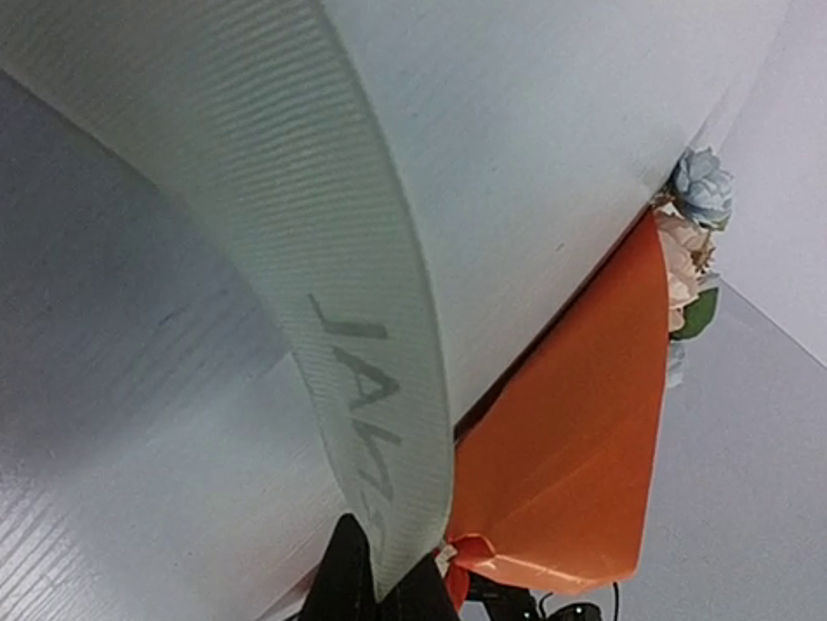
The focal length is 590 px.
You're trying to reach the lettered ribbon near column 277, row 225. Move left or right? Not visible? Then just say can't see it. left
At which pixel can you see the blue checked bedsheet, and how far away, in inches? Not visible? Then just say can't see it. can't see it
